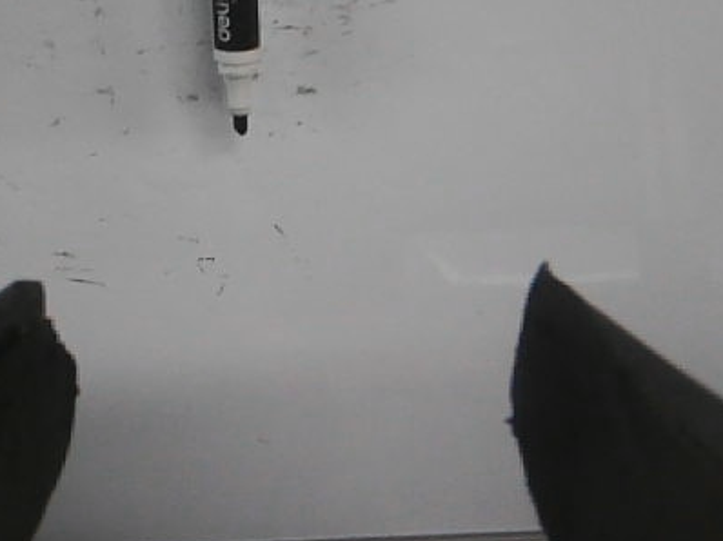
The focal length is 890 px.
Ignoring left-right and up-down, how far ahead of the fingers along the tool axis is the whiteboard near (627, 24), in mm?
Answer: approx. 192 mm
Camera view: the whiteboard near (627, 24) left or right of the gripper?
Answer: right
